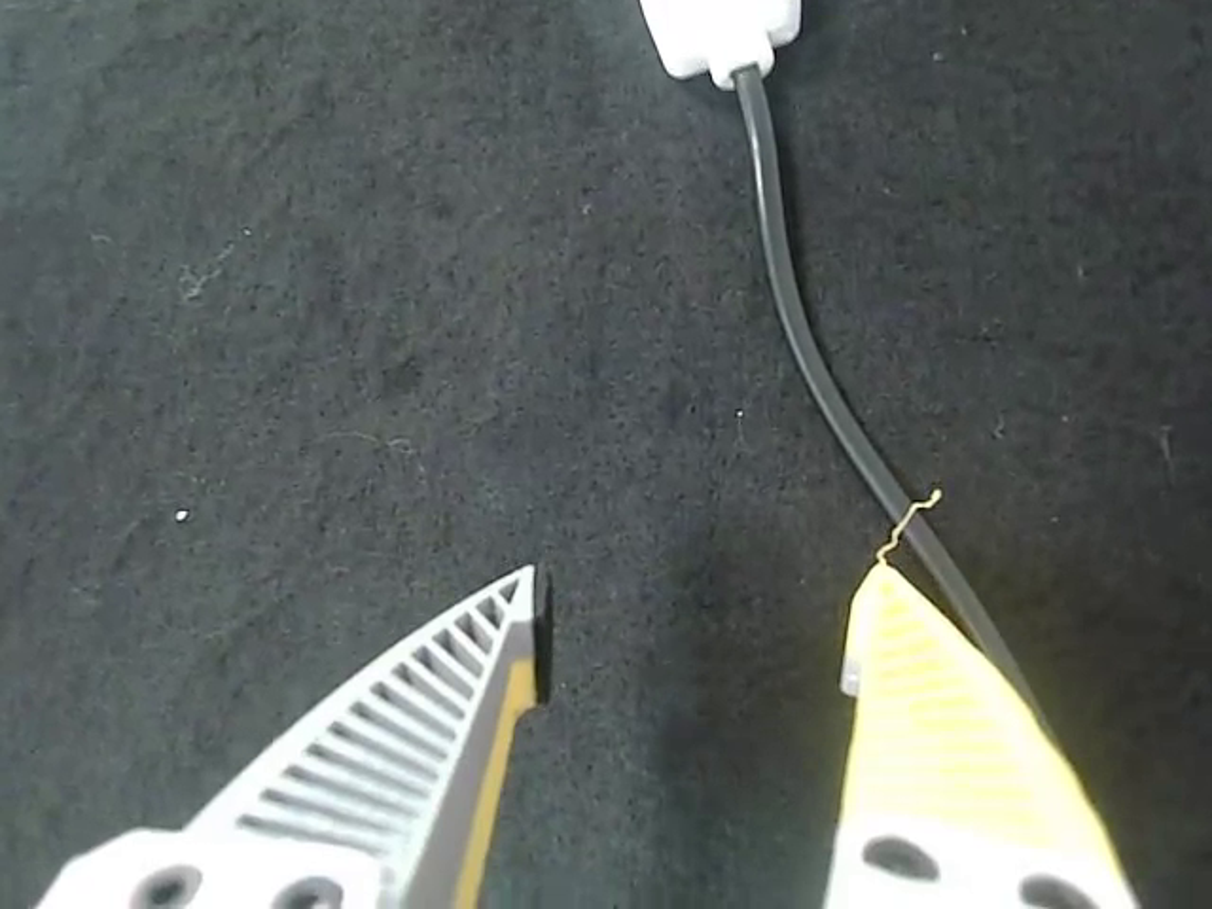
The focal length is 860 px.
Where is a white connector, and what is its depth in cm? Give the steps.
Pixel: (705, 36)
Edge pixels: (656, 44), (784, 44)
Span in the image = 784 - 656 = 128 px
Physical span ≈ 2.6 cm
Depth = focal length * physical span / span in the image = 860 * 2.6 / 128 = 17.5 cm
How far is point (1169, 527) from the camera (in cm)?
13.9
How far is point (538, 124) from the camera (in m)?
0.186
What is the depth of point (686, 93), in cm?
17.9
